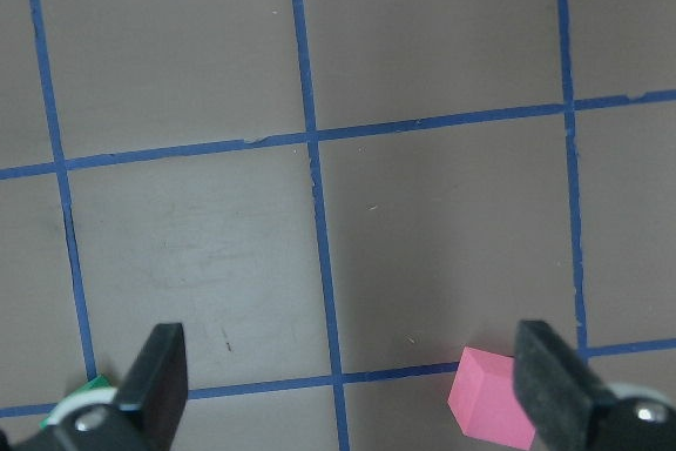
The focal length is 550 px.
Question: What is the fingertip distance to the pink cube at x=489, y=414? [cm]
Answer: 37.2 cm, roughly.

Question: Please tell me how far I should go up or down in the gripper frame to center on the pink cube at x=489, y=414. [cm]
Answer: Move 20.6 cm down.

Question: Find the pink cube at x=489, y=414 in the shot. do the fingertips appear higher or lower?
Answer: In the shot, the fingertips appear higher than the pink cube at x=489, y=414.

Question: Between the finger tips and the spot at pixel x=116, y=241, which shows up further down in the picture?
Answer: In the picture, the finger tips appear further down.

